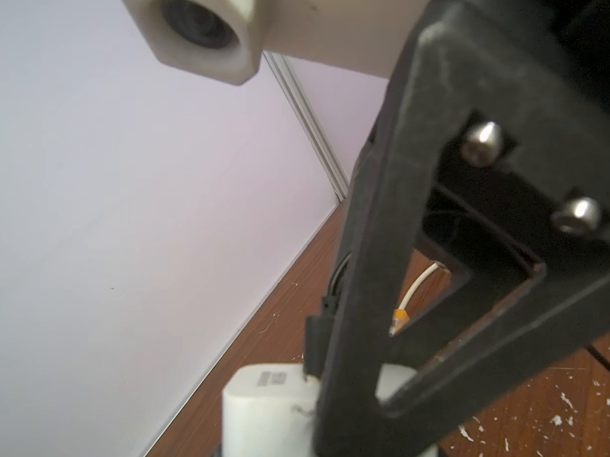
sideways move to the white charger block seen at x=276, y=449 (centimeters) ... 1 left
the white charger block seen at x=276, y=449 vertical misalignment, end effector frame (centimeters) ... 3 up
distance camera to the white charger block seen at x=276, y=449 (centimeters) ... 6
